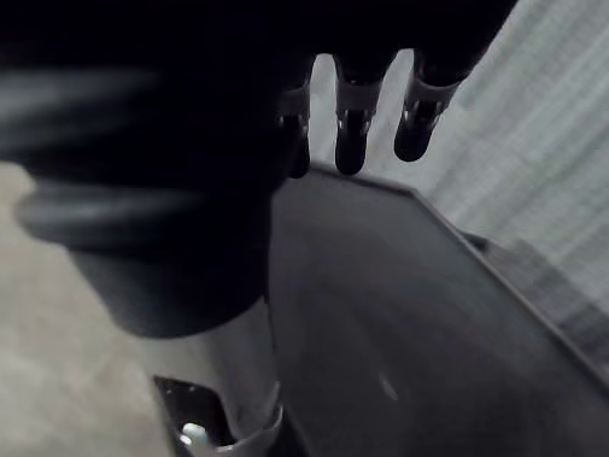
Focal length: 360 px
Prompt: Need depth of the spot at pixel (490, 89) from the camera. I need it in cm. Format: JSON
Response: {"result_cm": 69.5}

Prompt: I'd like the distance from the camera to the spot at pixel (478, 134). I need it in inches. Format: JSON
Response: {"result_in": 27.7}

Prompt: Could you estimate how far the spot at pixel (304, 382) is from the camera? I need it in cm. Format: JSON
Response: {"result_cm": 14.4}

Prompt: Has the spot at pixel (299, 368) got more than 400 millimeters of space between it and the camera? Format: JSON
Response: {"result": false}

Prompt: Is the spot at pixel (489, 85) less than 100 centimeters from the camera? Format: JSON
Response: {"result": true}

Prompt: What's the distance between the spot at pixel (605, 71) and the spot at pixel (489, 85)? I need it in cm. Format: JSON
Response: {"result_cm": 16.7}

